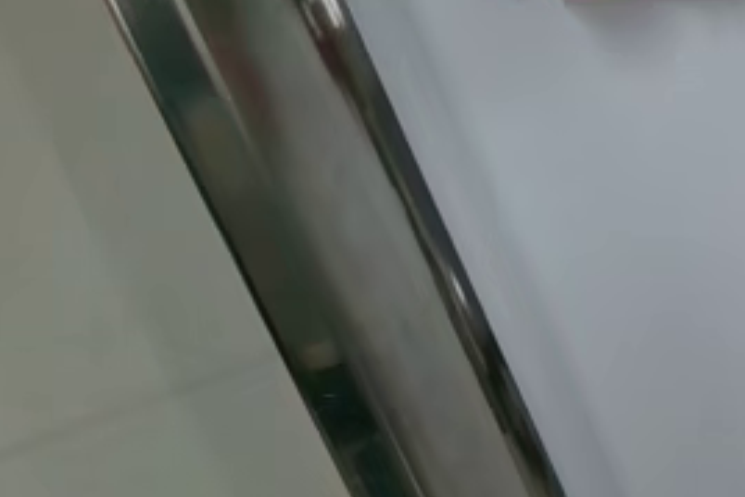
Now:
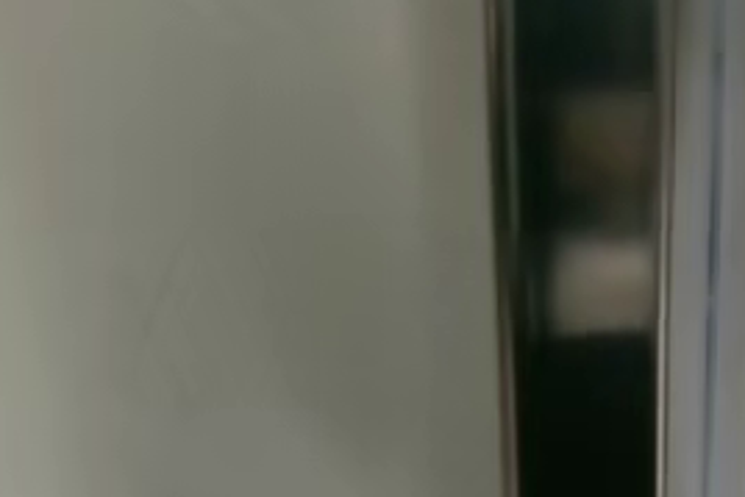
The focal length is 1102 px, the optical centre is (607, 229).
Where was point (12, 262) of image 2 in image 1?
[141, 165]
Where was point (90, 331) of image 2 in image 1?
[191, 193]
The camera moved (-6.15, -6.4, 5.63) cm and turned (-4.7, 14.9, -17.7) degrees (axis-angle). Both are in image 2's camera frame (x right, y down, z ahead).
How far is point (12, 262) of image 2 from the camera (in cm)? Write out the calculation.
In image 1: (141, 165)
Lens distortion: small
Without the rotation = (141, 165) rotated by (4.7, -14.9, 17.7) degrees = (-186, -157)
Parallax in y = -157 - 262 = -419 px
Pixels from centre = -157 - 229 = -386 px
Depth = (focal length × move down - pixels from centre × move ahead) / parallax = (1102 × (-6.4) - (-386) × 5.63) / (-419) = (-7052.8 - (-2173.18)) / (-419) = -4879.62 / (-419) = 11.6 cm
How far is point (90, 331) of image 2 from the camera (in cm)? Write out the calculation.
In image 1: (191, 193)
Lens distortion: small
Without the rotation = (191, 193) rotated by (4.7, -14.9, 17.7) degrees = (-131, -103)
Parallax in y = -103 - 331 = -434 px
Pixels from centre = -103 - 229 = -332 px
Depth = (focal length × move down - pixels from centre × move ahead) / parallax = (1102 × (-6.4) - (-332) × 5.63) / (-434) = (-7052.8 - (-1869.16)) / (-434) = -5183.64 / (-434) = 11.9 cm
